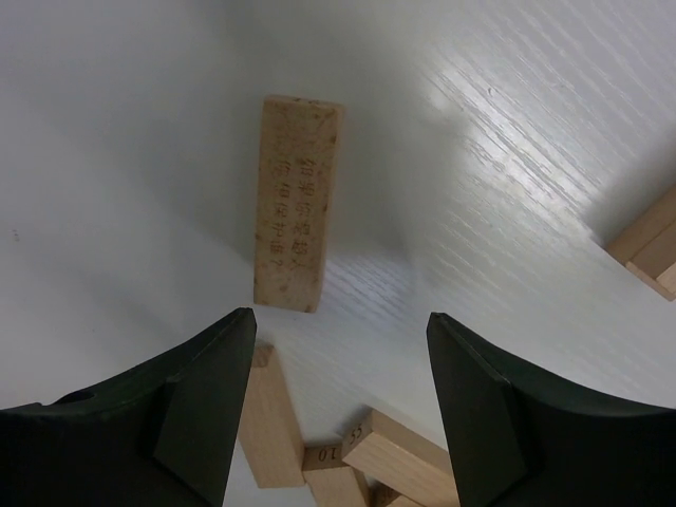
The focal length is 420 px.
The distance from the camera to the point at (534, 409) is 6.5 cm.
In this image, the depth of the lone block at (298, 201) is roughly 13.9 cm.
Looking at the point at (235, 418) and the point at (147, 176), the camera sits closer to the point at (235, 418).
